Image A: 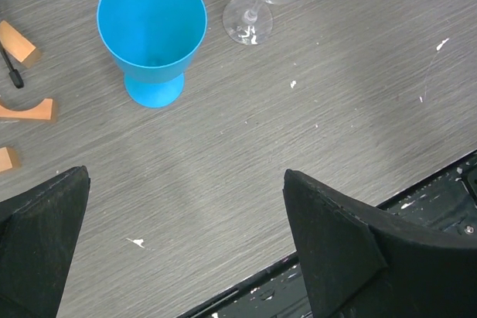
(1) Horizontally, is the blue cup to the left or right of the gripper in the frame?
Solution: left
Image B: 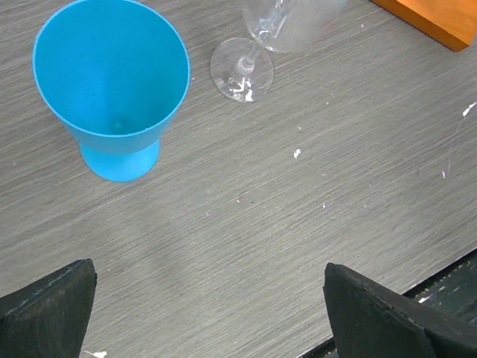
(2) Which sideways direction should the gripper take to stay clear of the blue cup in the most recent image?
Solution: right
